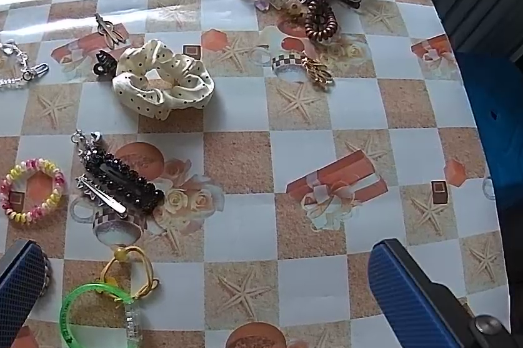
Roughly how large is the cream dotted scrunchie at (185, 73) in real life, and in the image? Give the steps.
True size ≈ 9.6 cm
Opposite edges: (117, 62), (205, 104)
Size in pixels = √((205 − 117)² + (104 − 62)²) = 98 px
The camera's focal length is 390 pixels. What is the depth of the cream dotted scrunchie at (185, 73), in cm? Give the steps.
Distance = focal length × true size / size in pixels = 390 × 9.6 / 98 = 38.2 cm
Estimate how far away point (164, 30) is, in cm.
43.6
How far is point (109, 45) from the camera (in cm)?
42.8
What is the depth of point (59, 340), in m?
0.30
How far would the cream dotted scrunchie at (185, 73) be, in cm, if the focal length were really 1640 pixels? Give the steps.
Distance = focal length × true size / size in pixels = 1640 × 9.6 / 98 = 160.7 cm
